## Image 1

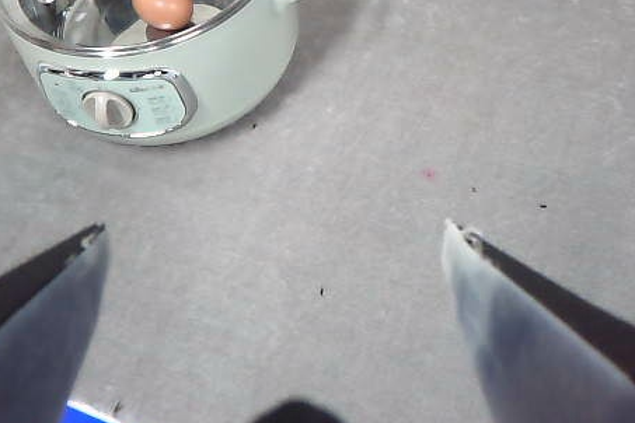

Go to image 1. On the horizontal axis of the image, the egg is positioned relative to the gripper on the left.
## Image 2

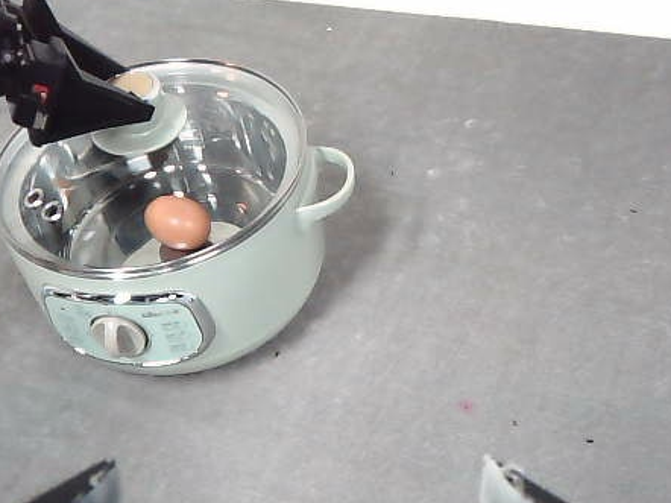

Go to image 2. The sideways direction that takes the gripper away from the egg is right.
